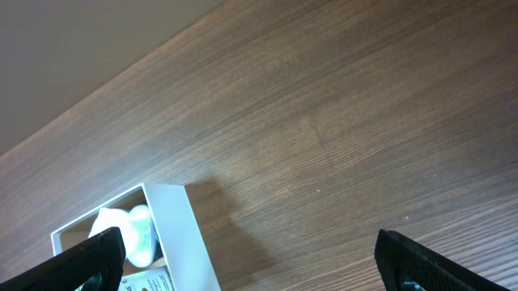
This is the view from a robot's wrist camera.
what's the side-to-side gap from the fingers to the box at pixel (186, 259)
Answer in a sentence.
The lateral move that lines the hand up with the box is 9.9 centimeters to the left.
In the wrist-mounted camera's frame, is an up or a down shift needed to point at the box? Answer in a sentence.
Aiming the end effector at the box requires, in the camera image, a move down.
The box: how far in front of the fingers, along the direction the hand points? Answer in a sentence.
The approach depth from the fingertips to the box is about 19.3 centimeters.
